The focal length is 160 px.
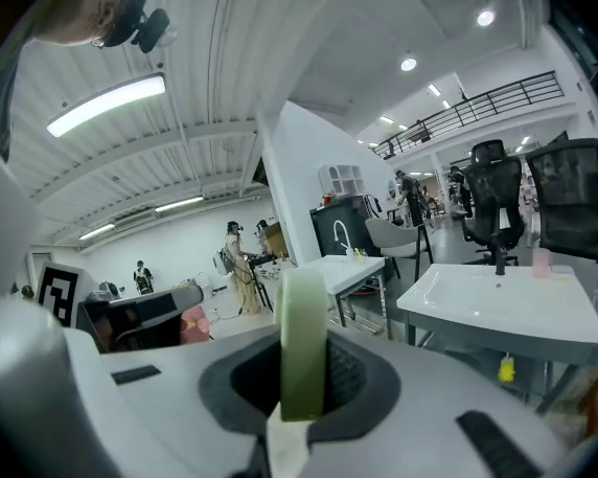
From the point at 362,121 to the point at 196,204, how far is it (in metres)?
7.306

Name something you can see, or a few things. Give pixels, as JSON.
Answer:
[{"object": "dish", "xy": [304, 339]}]

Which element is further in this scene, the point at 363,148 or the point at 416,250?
the point at 363,148

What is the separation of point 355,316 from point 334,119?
8046mm

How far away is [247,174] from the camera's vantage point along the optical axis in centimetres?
327.9

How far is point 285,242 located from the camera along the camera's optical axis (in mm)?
2678

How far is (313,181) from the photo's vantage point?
9.730 feet

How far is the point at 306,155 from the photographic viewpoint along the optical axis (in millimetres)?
2937

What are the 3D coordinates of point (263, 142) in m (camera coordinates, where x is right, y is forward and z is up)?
(-0.457, 1.856, 1.244)

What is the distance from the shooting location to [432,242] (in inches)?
95.50

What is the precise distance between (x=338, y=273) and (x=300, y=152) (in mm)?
2678

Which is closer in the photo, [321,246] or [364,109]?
[321,246]

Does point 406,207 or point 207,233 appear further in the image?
point 207,233

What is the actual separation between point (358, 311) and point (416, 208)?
3.703 metres

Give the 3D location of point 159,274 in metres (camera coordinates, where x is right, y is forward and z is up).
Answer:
(-3.960, 3.589, -0.959)

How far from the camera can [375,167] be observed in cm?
384.2

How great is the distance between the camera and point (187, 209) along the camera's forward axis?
3.965 meters

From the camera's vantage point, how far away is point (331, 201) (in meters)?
1.567
